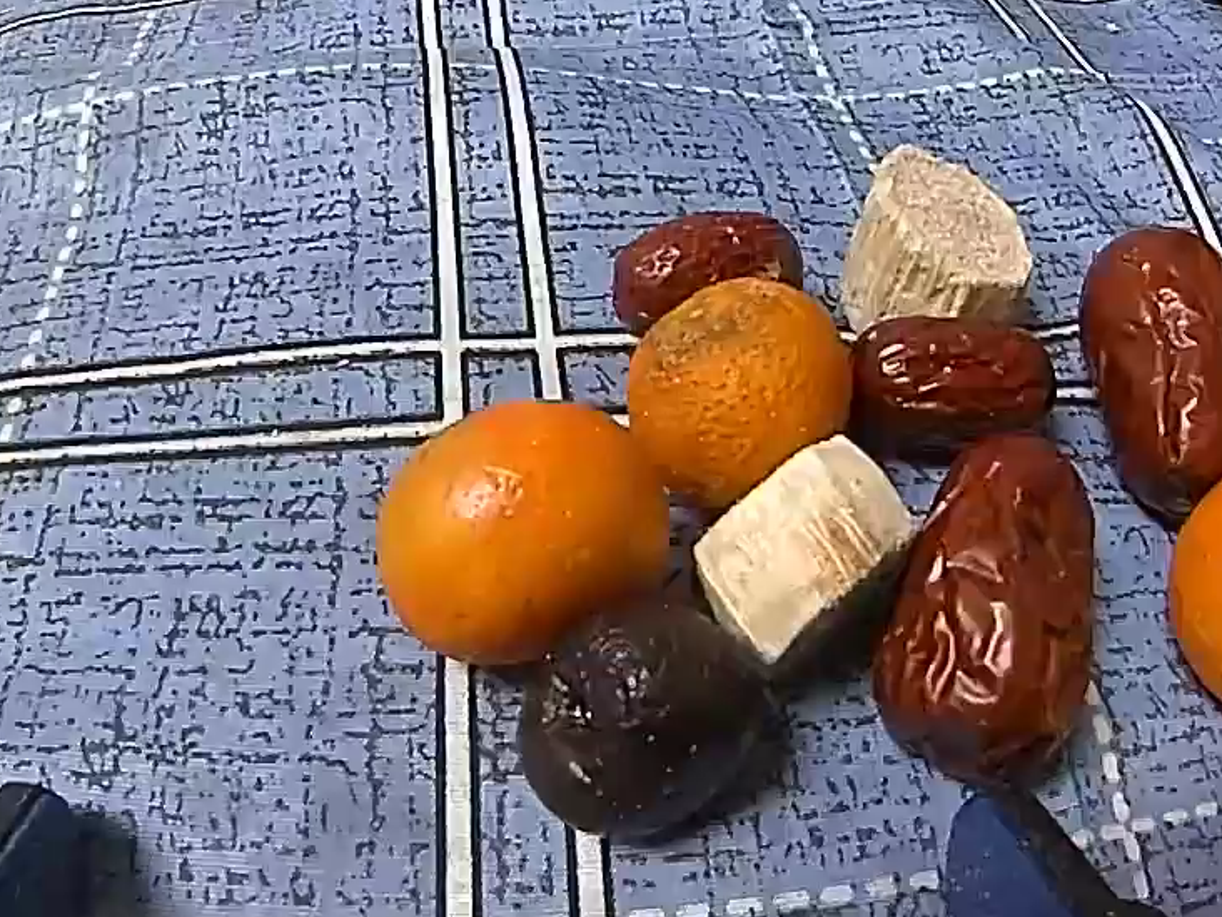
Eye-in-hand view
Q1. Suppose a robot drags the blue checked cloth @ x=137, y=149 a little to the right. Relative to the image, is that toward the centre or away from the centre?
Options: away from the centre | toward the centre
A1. toward the centre

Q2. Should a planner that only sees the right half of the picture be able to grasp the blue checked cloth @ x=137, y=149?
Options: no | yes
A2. no

